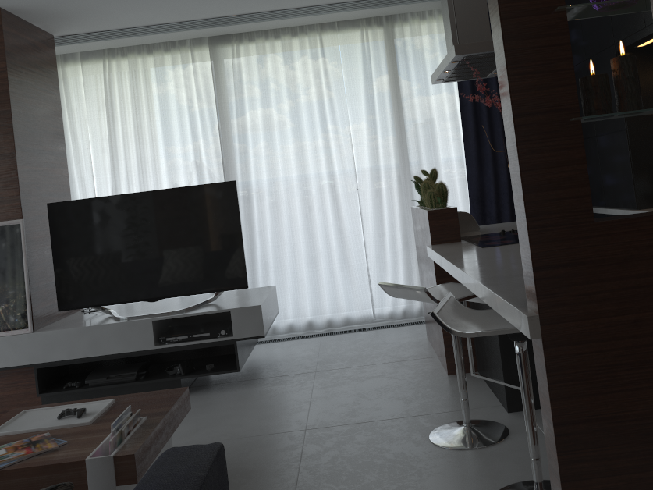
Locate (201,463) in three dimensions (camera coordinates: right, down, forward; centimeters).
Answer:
(-31, 54, 181)

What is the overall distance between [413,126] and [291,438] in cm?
312

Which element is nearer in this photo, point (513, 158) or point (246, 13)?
point (513, 158)

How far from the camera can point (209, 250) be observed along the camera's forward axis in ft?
14.8

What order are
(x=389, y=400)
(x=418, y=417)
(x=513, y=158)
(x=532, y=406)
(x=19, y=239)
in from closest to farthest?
1. (x=513, y=158)
2. (x=532, y=406)
3. (x=418, y=417)
4. (x=389, y=400)
5. (x=19, y=239)

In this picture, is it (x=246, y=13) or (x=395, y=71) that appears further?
(x=395, y=71)

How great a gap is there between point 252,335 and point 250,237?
1587 millimetres

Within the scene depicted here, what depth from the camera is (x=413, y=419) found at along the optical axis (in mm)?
3442

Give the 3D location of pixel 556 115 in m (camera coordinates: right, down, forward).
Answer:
(0.60, -0.34, 1.75)

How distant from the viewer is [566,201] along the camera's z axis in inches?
69.8

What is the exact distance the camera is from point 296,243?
229 inches

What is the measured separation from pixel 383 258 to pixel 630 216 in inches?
157

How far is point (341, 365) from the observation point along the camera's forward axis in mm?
4656

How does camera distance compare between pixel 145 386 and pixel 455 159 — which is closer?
pixel 145 386

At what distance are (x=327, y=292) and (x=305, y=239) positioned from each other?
482 mm

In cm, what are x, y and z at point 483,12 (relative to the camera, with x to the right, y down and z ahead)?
(99, -147, 420)

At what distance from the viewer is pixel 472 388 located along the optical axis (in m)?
3.80

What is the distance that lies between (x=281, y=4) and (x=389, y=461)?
3329 mm

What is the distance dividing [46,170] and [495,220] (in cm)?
346

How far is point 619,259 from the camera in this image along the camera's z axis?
1.78 m

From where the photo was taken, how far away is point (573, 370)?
71.1 inches

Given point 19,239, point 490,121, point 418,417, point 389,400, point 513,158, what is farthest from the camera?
point 490,121

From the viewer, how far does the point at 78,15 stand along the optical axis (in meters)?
4.63
